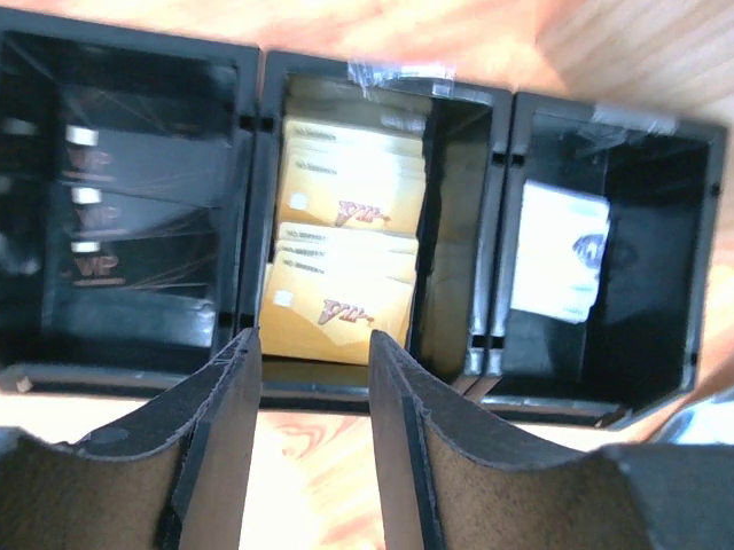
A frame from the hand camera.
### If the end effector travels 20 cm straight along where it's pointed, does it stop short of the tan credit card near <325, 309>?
no

